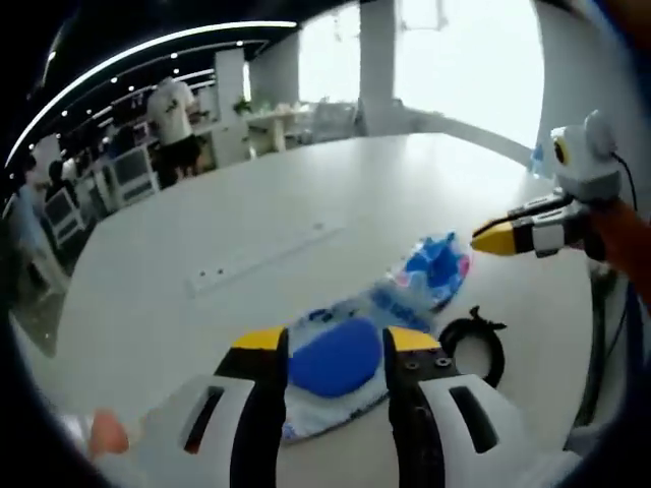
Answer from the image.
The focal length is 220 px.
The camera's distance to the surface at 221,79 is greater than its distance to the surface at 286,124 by 0.567 m.
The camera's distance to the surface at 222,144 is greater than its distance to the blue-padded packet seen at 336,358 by 2.147 m.
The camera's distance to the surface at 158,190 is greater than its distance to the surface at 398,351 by 1.478 m.
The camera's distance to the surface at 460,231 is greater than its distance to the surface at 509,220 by 0.234 m.
